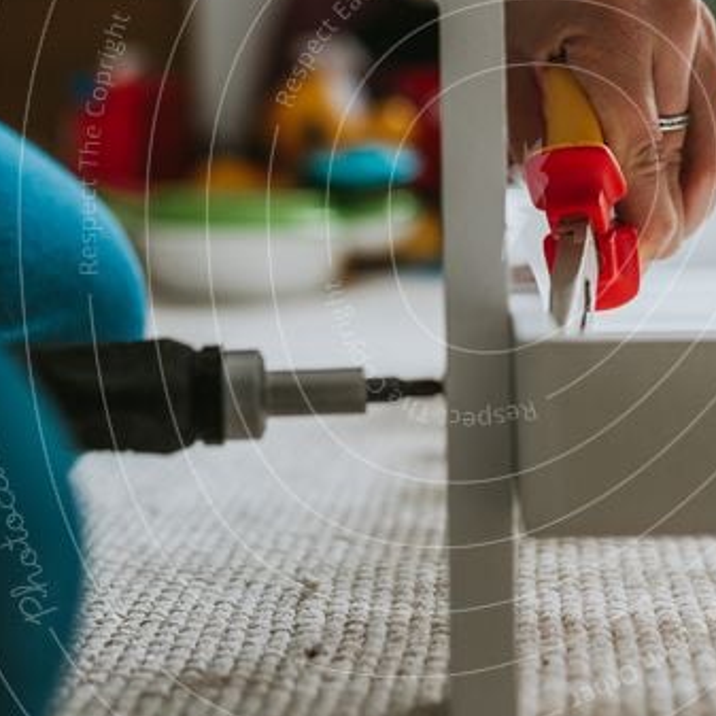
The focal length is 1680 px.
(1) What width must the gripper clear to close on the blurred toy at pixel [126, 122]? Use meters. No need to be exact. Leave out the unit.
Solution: 0.1
